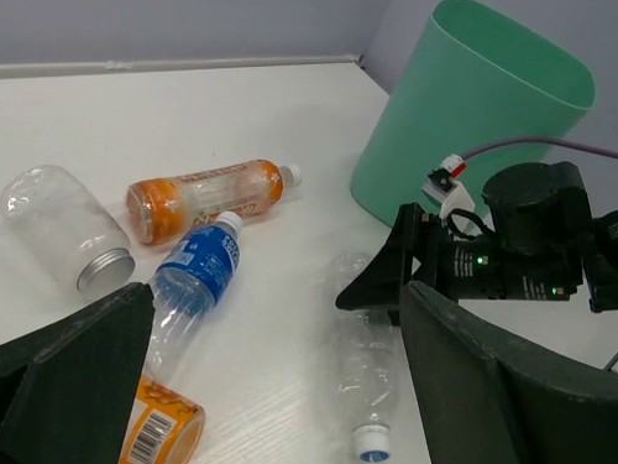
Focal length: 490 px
the bin at column 465, row 115 z distance from camera ... 53.7 cm
true distance the bin at column 465, row 115 to pixel column 32, row 155 ... 48.3 cm
pixel column 466, row 29 depth value ... 65.6 cm
pixel column 32, row 155 distance to camera ... 52.7 cm
closest to lens, pixel column 94, row 262 or pixel column 336, row 363 ... Pixel column 94, row 262
pixel column 506, row 120/pixel column 157, row 62 closer to camera ... Pixel column 506, row 120
